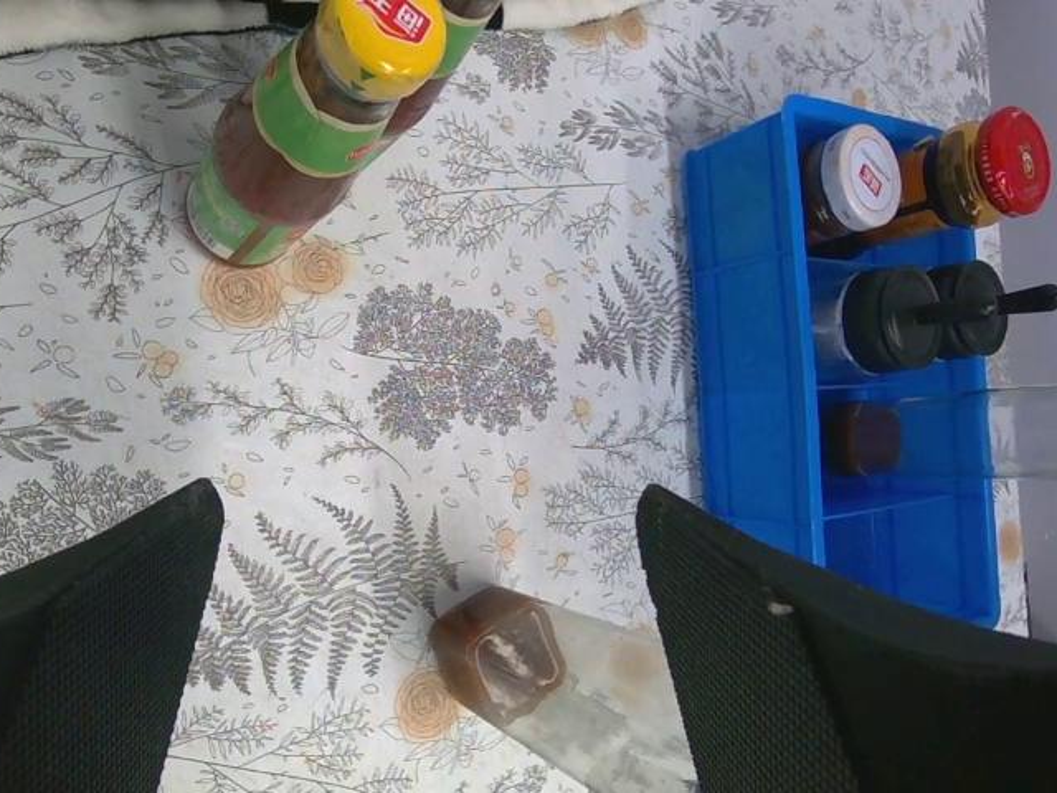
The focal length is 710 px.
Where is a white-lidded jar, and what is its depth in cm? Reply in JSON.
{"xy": [848, 164], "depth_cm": 40.5}
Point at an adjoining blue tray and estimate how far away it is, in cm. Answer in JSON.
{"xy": [902, 532], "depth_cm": 53.0}
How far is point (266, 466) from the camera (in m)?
0.347
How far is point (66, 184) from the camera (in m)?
0.312
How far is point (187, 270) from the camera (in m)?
0.334
